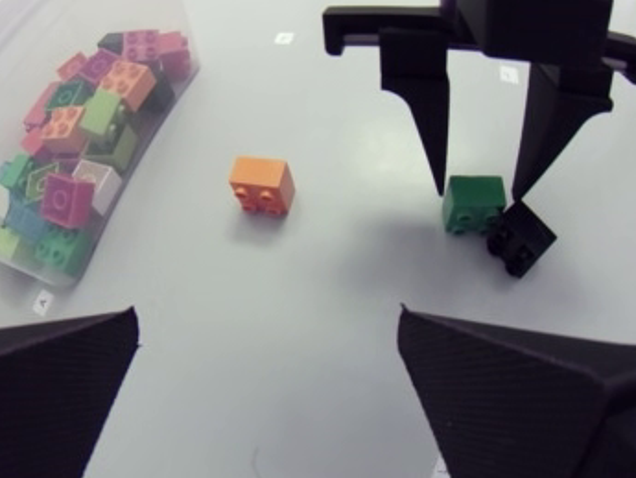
Order the point at (11, 13) and the point at (388, 429) by distance to the camera: which is closest? Tell me briefly. -> Looks like the point at (11, 13).
Compare the depth of the point at (37, 384) and the point at (577, 283); which is closer to the camera? Tell me briefly. -> The point at (37, 384).
I'm trying to figure out how much farther back the point at (13, 80) is than the point at (441, 368). Any idea? Tell me briefly. -> The point at (13, 80) is farther by 2.6 in.
